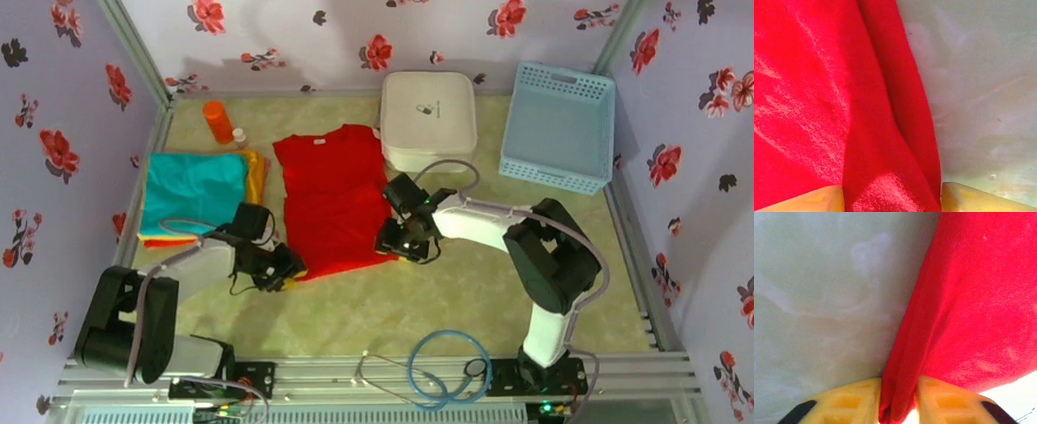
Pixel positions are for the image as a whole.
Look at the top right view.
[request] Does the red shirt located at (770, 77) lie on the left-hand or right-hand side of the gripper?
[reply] I'm going with left.
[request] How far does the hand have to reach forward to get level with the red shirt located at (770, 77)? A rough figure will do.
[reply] Approx. 2 centimetres.
